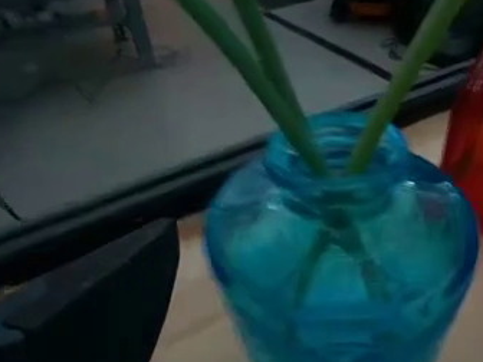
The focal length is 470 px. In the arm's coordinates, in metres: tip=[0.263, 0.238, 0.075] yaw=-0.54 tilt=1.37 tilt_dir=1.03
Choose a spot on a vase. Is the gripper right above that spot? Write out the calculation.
Vase: pixel (342, 252)
Where the gripper would land: (349, 243)
Gap right in the picture ≈ -0.002 m
Gap up in the picture ≈ -0.004 m
Picture right, in the arm's axes = (cos(yaw), sin(yaw)) = (cos(-0.54), sin(-0.54)) = (0.858, -0.514)
Picture up, in the arm's axes = (-sin(yaw), cos(yaw)) = (0.514, 0.858)
Move = gap right · picture right + gap up · picture up = -0.002 · (0.858, -0.514) + (-0.004) · (0.514, 0.858) = (-0.004, -0.002) m
Target = tip + move = (0.263, 0.238) + (-0.004, -0.002) = (0.259, 0.236) m
Distance to move = √((-0.004)² + (-0.002)²) = 0.004 m
Lined up (within 0.02 m)? 0.004 < 0.02, so yes
